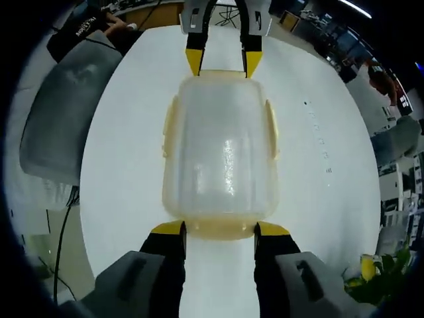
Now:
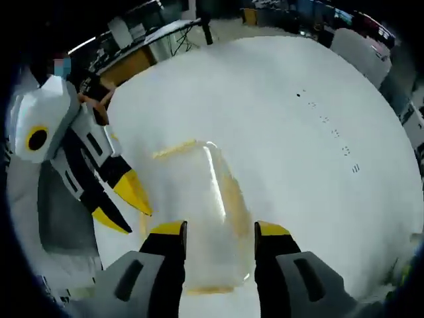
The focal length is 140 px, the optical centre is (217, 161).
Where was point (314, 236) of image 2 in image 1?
[289, 205]
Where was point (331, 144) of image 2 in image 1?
[316, 146]
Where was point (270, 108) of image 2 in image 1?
[280, 102]
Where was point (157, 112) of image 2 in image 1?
[186, 65]
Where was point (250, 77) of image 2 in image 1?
[272, 72]
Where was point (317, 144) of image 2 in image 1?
[306, 141]
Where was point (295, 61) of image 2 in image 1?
[311, 78]
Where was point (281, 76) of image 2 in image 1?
[296, 83]
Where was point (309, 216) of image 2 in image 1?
[288, 187]
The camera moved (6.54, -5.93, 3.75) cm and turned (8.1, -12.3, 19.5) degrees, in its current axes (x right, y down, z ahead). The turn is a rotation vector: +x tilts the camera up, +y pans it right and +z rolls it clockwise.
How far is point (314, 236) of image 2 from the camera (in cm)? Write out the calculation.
Same point in image 1: (289, 205)
Lens distortion: too large to triangulate
Depth: about 15.6 cm
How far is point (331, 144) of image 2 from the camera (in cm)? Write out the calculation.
Same point in image 1: (316, 146)
Lens distortion: too large to triangulate
Depth: about 20.8 cm
